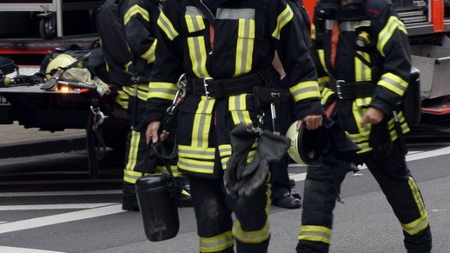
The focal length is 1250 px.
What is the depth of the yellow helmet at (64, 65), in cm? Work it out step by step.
Endpoints: (49, 78), (81, 57)
Real size ≈ 31.1 cm
Apparent size = √((81 - 49)² + (78 - 57)²) = 38 px
Distance = focal length × real size / apparent size = 1250 × 31.1 / 38 = 1023.0 cm
